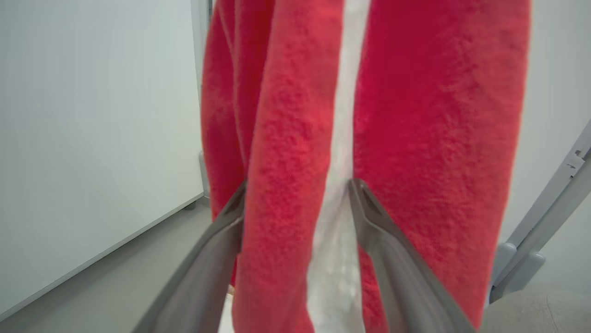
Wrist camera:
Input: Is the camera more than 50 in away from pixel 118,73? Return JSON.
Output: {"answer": false}
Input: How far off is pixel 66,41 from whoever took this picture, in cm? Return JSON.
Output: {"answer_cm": 39.5}
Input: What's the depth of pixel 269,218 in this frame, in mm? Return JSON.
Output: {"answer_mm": 79}
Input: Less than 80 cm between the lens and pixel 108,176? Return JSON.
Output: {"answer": true}
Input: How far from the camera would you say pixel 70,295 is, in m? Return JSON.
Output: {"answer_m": 0.550}
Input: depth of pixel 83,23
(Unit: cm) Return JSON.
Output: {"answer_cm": 40.7}
